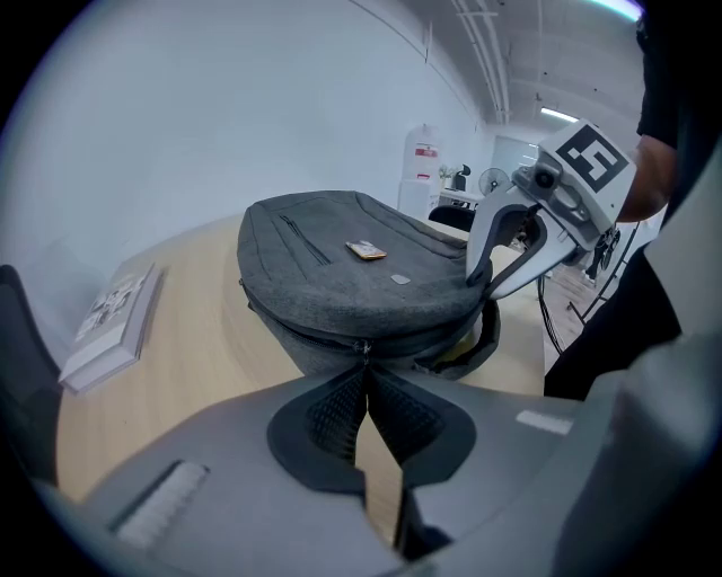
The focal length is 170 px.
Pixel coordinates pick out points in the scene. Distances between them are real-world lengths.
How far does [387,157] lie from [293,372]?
4.453 ft

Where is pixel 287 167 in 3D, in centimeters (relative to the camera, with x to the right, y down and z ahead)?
(-34.5, -54.1, 65.3)

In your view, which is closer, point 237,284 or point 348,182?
point 237,284

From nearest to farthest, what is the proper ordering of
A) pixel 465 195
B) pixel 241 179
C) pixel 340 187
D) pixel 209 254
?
pixel 209 254, pixel 241 179, pixel 340 187, pixel 465 195

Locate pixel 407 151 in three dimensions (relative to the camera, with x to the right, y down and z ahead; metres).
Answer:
(0.351, -1.042, 1.104)

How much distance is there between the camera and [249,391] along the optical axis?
11.6cm

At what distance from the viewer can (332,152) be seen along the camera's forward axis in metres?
0.764

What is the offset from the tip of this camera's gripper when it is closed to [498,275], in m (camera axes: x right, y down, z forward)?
(0.113, -0.062, 0.019)

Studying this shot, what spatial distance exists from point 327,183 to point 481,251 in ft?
3.056

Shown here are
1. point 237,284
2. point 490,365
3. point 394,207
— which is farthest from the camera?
point 394,207

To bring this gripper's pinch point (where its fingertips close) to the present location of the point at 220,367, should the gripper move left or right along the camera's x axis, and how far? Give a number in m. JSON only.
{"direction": "left", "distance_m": 0.145}

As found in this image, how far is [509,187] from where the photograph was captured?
127 millimetres

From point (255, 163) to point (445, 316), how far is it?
2.781ft

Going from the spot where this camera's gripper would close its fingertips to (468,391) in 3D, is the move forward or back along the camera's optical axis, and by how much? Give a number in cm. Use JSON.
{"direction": "back", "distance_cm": 4.9}

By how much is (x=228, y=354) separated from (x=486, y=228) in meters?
0.281

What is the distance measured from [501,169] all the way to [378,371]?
4482mm

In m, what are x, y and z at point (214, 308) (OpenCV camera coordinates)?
(-0.198, 0.031, 0.186)

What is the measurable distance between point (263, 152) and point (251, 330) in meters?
0.773

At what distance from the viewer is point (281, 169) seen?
640 millimetres

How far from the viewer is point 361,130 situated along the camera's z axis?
0.798 m

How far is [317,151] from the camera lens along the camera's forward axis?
70.9 cm

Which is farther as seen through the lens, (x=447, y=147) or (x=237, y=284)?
(x=447, y=147)

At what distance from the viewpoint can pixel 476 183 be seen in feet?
9.001

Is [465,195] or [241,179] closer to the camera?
[241,179]

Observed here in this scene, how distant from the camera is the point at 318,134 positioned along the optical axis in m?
0.661

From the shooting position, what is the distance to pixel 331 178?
843mm

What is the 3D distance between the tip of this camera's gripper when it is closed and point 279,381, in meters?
0.087
